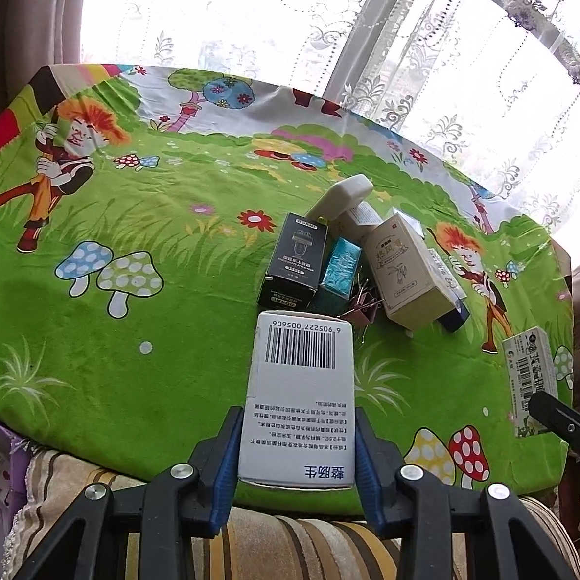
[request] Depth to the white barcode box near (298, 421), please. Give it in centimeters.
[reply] Roughly 10.0 cm.
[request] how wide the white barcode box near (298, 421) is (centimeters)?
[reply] Roughly 3.8 cm.
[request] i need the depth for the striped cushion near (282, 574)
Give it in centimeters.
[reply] 10.8 cm, roughly.
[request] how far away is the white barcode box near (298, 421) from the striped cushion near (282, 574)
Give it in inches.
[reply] Roughly 3.3 in.
